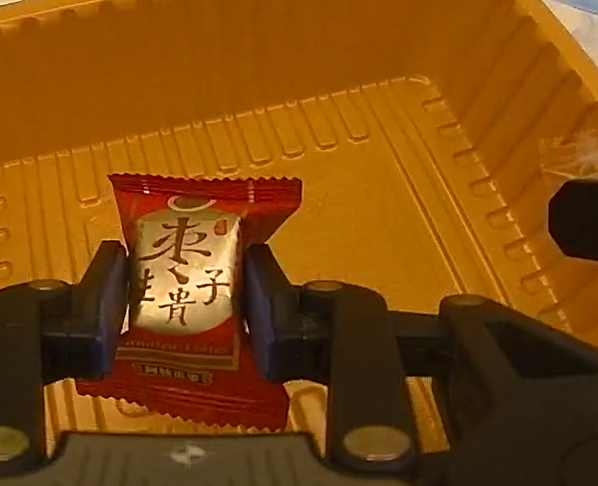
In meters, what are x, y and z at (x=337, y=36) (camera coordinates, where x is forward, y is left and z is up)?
(0.279, -0.018, 0.091)

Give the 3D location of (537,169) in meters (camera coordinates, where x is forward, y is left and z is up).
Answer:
(0.260, -0.100, 0.026)

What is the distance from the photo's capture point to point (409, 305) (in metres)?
0.249

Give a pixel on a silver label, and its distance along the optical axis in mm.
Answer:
(187, 297), 139 mm

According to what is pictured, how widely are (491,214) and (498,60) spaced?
66mm

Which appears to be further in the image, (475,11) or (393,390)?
(475,11)

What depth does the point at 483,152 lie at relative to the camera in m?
0.285

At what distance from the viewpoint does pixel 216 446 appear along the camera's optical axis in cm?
6.6

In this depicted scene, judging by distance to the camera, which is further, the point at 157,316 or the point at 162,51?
the point at 162,51

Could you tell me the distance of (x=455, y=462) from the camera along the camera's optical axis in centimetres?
6.5

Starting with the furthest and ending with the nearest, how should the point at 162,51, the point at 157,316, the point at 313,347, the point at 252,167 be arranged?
the point at 252,167, the point at 162,51, the point at 157,316, the point at 313,347

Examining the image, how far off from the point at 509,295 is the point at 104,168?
17.7cm

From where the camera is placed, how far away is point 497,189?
0.279m

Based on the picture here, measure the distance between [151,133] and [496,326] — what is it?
21.5 centimetres

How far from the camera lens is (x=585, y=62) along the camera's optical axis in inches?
9.13

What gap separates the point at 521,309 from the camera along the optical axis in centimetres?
25.2

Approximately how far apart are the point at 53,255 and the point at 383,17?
17.6 cm

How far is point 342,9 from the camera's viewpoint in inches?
10.63
